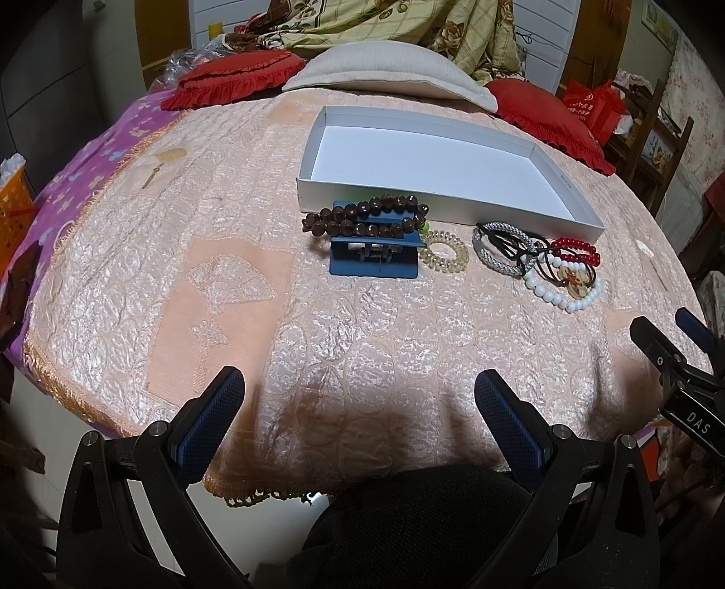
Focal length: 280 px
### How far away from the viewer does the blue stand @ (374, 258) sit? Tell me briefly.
0.190 m or so.

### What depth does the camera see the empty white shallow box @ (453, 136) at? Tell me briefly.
Roughly 0.345 m from the viewpoint.

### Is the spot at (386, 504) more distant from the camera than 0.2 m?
No.

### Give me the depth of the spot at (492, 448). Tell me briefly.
About 0.131 m from the camera.

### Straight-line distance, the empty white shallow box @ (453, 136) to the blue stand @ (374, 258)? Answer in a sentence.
The distance is about 0.290 m.

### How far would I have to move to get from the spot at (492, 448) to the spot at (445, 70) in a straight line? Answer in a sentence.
The distance is about 0.610 m.

